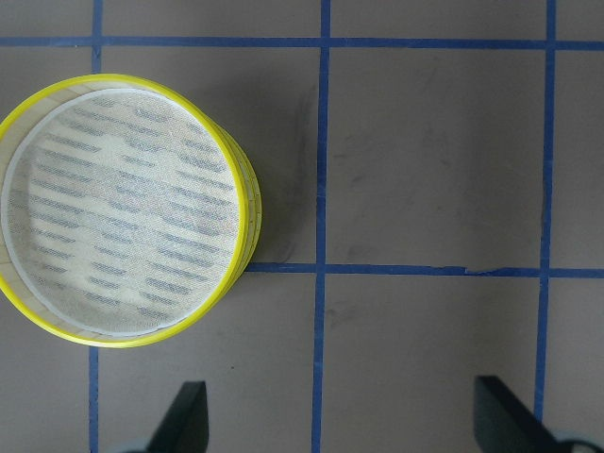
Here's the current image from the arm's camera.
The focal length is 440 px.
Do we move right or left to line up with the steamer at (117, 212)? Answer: The answer is left.
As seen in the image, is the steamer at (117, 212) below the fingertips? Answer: No.
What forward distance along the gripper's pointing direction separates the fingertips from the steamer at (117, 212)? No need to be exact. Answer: Approx. 23 centimetres.
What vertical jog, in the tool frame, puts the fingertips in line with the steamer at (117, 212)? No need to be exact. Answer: A correction of 5 centimetres up.
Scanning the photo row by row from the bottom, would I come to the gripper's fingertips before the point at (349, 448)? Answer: No.
